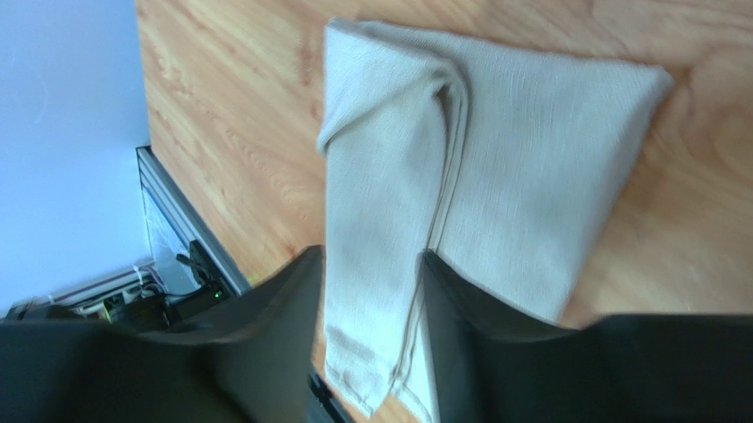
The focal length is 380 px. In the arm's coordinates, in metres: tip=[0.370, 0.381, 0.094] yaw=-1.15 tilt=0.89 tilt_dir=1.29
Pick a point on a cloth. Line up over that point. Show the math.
Cloth: at (482, 134)
Going straight down, the gripper lands at: (466, 207)
Error right in the image ~ 0.006 m
Error up in the image ~ 0.039 m
Image right, in the arm's axes = (cos(yaw), sin(yaw)) = (cos(-1.15), sin(-1.15)) = (0.408, -0.913)
Image up, in the arm's axes = (-sin(yaw), cos(yaw)) = (0.913, 0.408)
Move = error right * image right + error up * image up = 0.006 * (0.408, -0.913) + 0.039 * (0.913, 0.408) = (0.038, 0.010) m
Target = tip + move = (0.370, 0.381) + (0.038, 0.010) = (0.408, 0.391) m
Distance to move = sqrt(0.038**2 + 0.010**2) = 0.039 m
Already lined up (within 0.02 m)? 0.039 >= 0.02, so no
